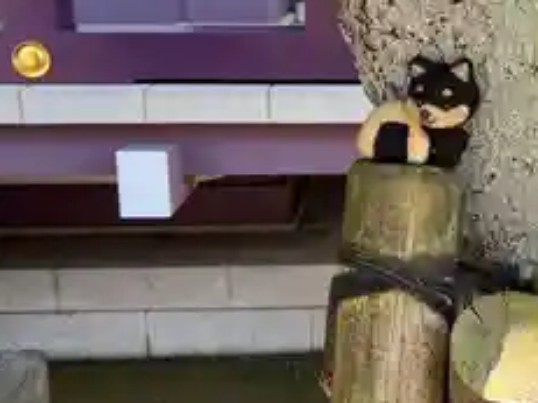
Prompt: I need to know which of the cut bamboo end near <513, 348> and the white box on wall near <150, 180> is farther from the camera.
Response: the white box on wall

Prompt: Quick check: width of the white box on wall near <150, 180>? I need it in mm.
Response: about 128 millimetres

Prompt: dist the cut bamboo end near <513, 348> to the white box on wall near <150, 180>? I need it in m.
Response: about 1.860 metres

